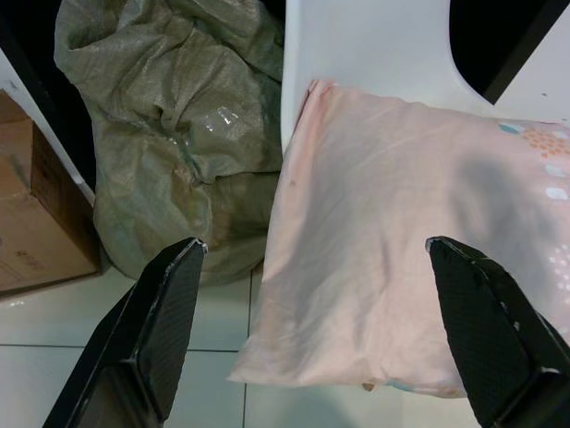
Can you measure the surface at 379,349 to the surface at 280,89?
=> 0.374 m
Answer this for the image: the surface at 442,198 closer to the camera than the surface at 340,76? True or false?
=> true
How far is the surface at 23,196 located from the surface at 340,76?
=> 0.532 m
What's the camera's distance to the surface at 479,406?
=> 0.081 m
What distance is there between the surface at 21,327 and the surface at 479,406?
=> 1.002 m
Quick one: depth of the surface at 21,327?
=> 0.836 m
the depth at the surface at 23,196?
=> 0.601 m
